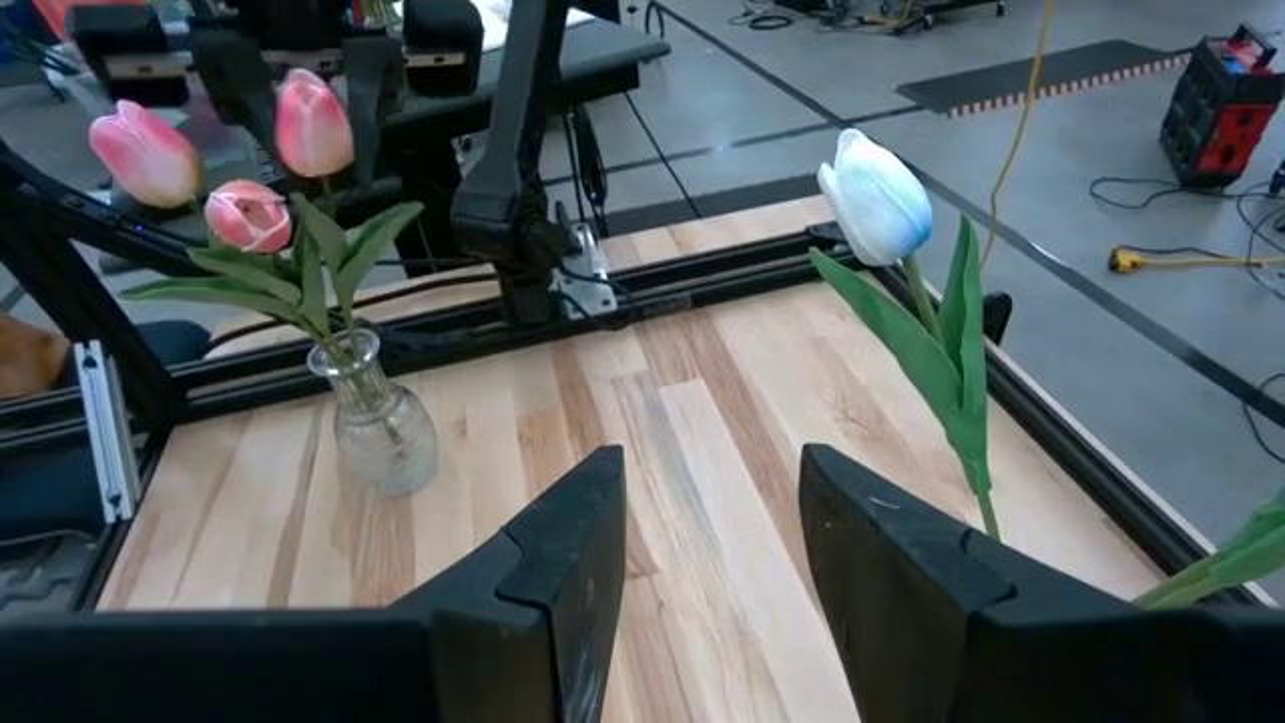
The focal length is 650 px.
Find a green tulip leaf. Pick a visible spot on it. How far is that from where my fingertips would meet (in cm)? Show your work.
Where the fingertips would meet: at (713, 473), depth: about 10.9 cm
Green tulip leaf: at (247, 268), depth: about 32.8 cm
Ahead = object depth - fingertip depth = 32.8 - 10.9 = 21.9 cm
Right of the fingertips: about -21.6 cm
Down from the fingertips: about -6.7 cm
Straight-line distance = sqrt(ahead^2 + right^2 + down^2) = sqrt(21.9^2 + (-21.6)^2 + (-6.7)^2) = 31.5 cm
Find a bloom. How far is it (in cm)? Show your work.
Position in the image: (872, 189)
Edges: (843, 131), (904, 253)
Size in pixels = sqrt((904 - 843)^2 + (253 - 131)^2) = 136 px
Actual size: about 4.9 cm
Depth = focal length * actual size / size in pixels = 650 * 4.9 / 136 = 23.4 cm
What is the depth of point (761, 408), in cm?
57.5
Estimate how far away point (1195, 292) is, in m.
2.109
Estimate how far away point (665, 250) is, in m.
0.778
